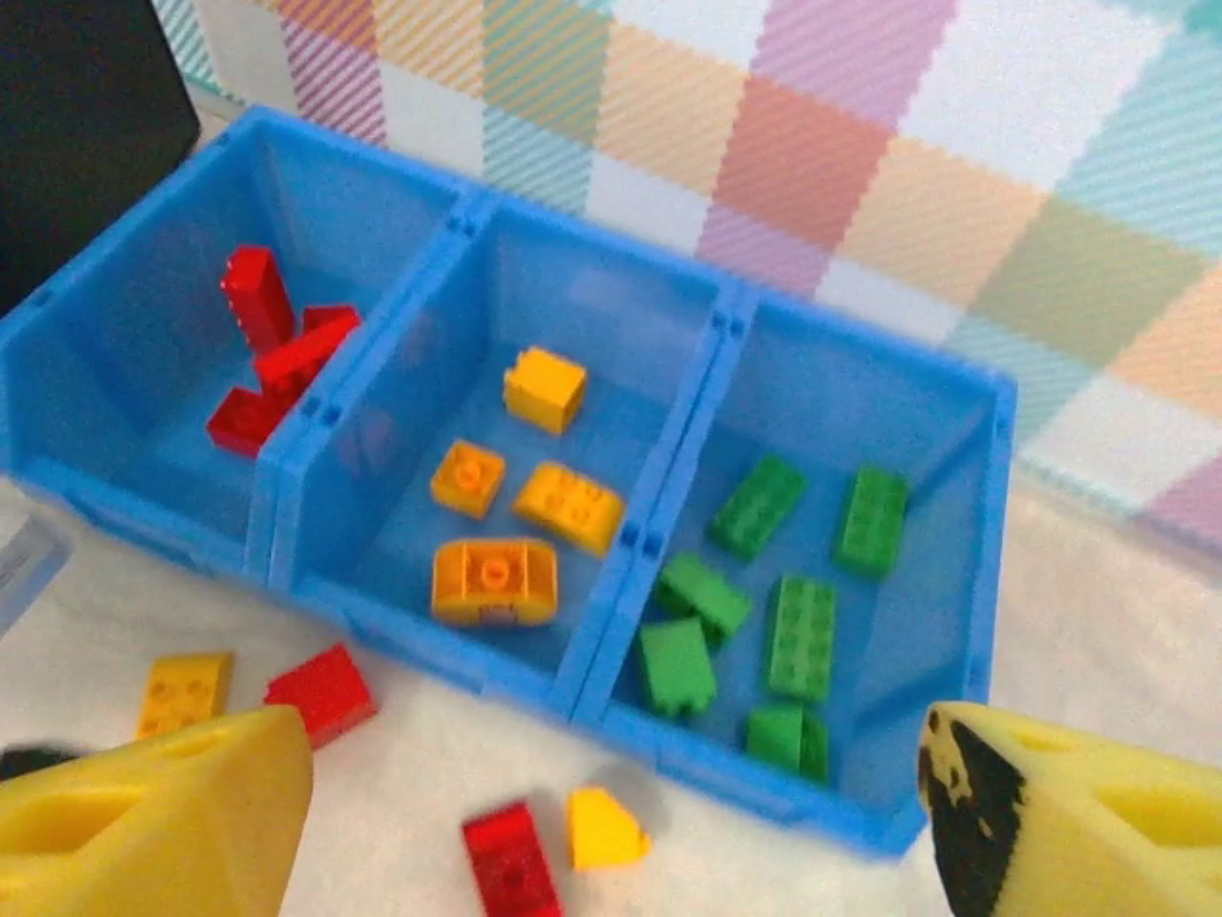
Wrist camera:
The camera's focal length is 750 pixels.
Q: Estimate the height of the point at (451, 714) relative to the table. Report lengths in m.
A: ~0.000m
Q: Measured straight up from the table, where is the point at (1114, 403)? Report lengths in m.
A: ~0.058m
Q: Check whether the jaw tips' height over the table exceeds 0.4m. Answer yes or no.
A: no
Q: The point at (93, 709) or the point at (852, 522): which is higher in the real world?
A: the point at (852, 522)
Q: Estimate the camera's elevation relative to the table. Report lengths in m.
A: ~0.397m
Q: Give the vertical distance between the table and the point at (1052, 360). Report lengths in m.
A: ~0.068m
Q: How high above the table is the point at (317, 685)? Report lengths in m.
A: ~0.031m
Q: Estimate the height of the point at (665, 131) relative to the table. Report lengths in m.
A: ~0.108m
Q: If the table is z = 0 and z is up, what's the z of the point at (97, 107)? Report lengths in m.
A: ~0.096m
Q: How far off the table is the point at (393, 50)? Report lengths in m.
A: ~0.084m
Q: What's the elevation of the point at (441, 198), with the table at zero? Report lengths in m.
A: ~0.101m
